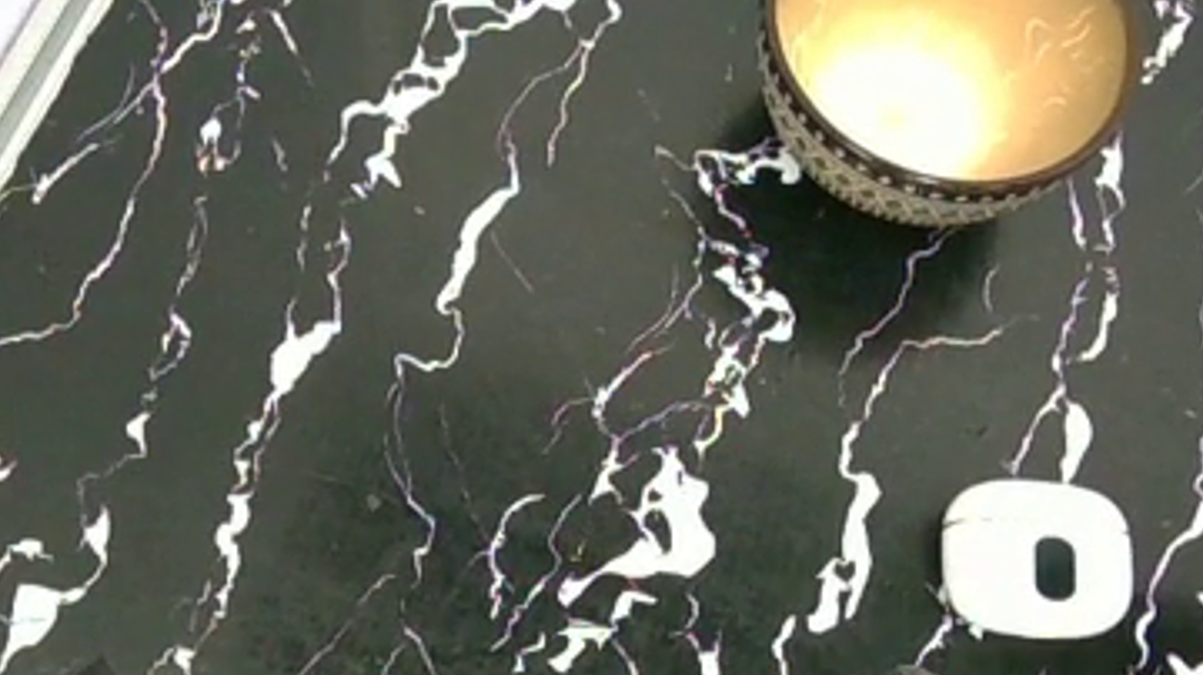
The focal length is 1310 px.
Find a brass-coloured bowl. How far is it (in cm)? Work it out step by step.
Location: (950, 51)
Opposite edges: (763, 48), (1137, 48)
Span in pixels = 1137 - 763 = 374 px
Real span ≈ 11.2 cm
Distance = focal length × real span / span in pixels = 1310 × 11.2 / 374 = 39.2 cm
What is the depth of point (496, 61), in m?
0.436
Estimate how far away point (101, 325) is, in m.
0.402
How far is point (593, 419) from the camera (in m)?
0.400
